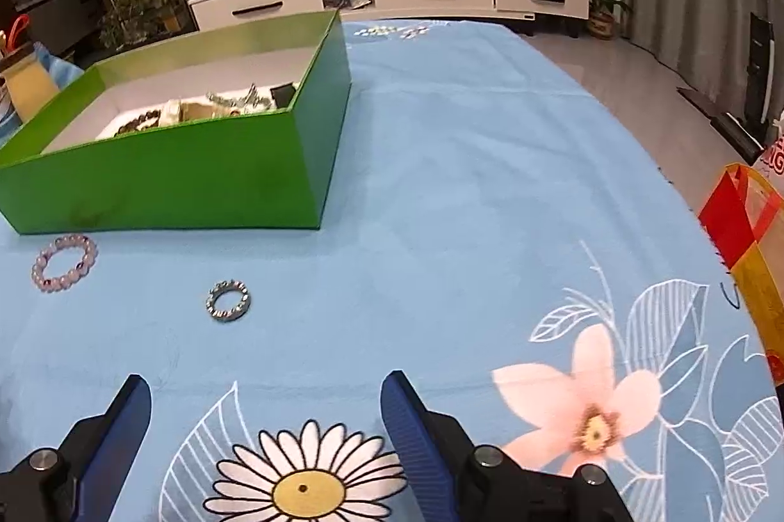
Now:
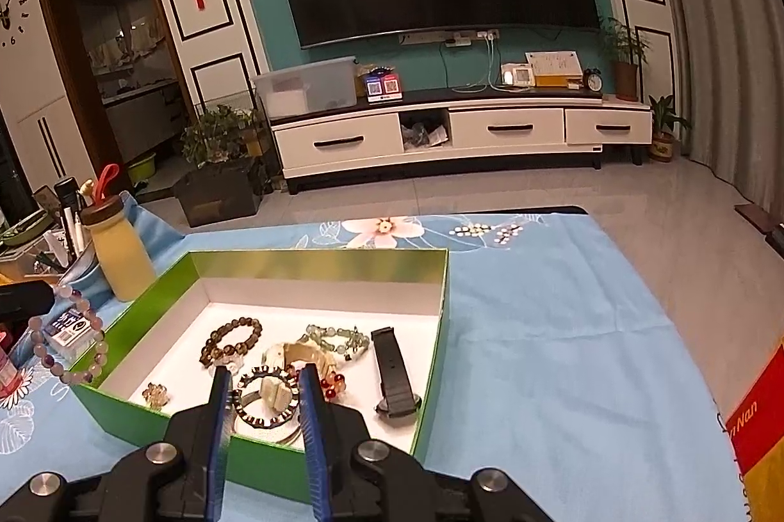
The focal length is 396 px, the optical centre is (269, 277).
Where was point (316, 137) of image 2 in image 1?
[233, 5]
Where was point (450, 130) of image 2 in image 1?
out of view
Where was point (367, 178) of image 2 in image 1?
hidden
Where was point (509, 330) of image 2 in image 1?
[414, 86]
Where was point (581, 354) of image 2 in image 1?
[493, 102]
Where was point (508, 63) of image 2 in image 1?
out of view
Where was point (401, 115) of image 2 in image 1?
out of view
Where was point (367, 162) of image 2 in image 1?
hidden
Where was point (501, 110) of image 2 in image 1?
out of view
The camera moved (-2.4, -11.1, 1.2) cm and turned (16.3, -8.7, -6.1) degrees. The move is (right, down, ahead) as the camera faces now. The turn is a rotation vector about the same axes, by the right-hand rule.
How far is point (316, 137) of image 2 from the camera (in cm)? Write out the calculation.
Match in image 1: (233, 5)
Lens distortion: too large to triangulate
Estimated depth ≈ 177.0 cm
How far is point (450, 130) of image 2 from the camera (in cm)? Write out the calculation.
Match in image 1: out of view, so can't triangulate
Estimated depth ≈ 159.4 cm
